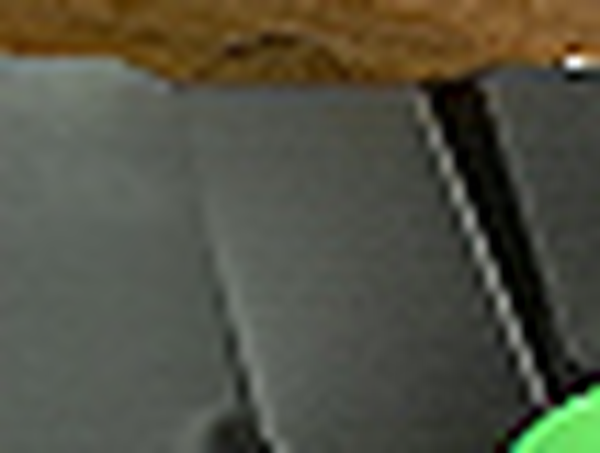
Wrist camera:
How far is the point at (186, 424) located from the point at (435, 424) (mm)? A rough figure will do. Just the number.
153

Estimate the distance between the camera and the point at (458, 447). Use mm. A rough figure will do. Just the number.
532

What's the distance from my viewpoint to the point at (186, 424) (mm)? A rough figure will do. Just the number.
443

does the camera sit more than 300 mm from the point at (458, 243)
Yes

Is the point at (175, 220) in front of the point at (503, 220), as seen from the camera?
Yes

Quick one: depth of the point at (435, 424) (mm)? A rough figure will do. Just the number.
535

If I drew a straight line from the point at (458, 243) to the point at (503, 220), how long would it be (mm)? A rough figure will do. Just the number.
29

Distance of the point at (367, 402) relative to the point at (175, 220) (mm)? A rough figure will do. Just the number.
137

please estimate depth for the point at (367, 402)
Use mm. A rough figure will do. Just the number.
523

